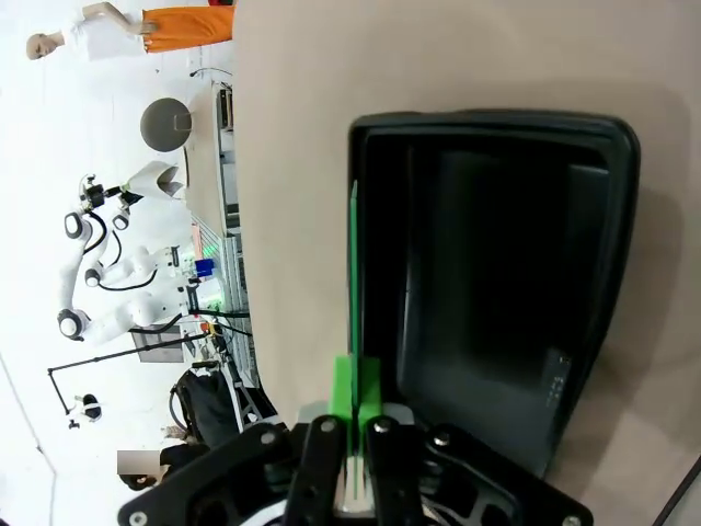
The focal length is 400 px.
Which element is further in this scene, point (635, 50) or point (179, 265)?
point (179, 265)

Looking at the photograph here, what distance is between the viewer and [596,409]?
125mm

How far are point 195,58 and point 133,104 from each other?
60.3cm

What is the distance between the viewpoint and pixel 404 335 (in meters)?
0.226

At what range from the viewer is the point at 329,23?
9.55 inches

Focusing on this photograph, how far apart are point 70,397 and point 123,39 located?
207.9 cm

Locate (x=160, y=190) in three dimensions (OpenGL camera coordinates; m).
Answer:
(-0.762, 0.336, -1.424)

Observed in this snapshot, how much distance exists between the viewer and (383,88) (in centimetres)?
20.8

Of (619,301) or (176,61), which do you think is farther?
(176,61)

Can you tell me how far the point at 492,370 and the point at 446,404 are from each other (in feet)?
0.144

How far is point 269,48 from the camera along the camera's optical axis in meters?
0.346

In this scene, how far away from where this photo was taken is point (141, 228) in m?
2.637

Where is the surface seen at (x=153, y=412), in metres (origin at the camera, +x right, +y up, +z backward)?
(-1.641, -1.160, -2.851)

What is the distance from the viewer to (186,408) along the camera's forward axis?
1.640 m

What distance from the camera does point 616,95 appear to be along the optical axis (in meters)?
0.099

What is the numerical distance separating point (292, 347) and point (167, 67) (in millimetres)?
2969

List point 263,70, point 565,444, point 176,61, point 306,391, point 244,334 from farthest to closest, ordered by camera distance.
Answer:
point 176,61, point 244,334, point 306,391, point 263,70, point 565,444
